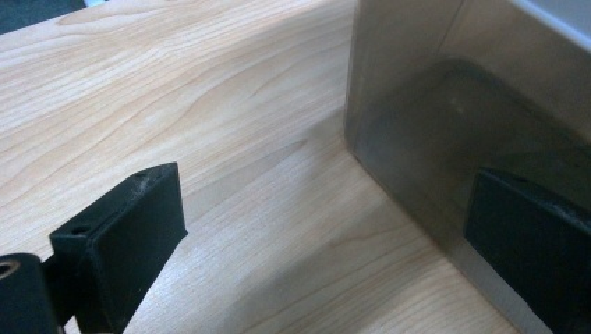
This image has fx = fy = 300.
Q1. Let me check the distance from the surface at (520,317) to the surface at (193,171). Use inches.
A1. Around 6.7in.

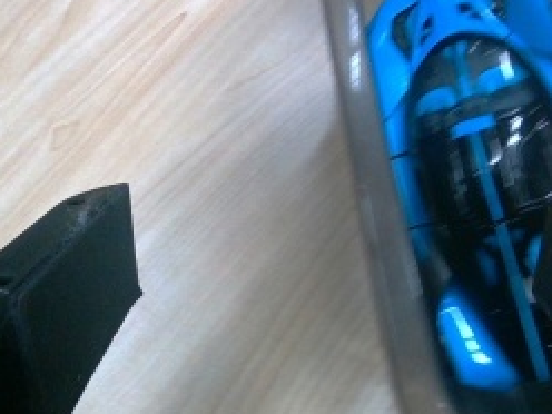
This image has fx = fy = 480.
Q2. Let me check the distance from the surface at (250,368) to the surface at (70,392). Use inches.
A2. Around 6.4in.

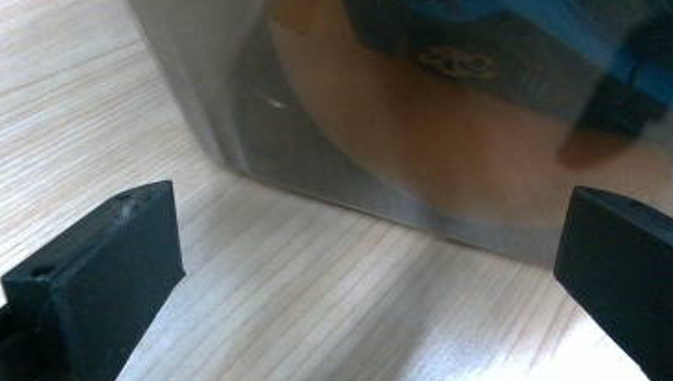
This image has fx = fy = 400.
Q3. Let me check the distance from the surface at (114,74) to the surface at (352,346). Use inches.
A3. Around 5.9in.

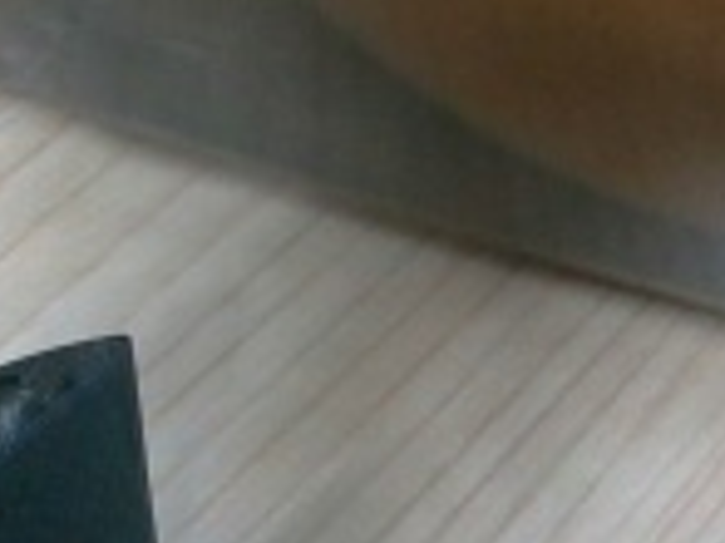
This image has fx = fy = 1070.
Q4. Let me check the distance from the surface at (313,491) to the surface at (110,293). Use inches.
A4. Around 1.3in.

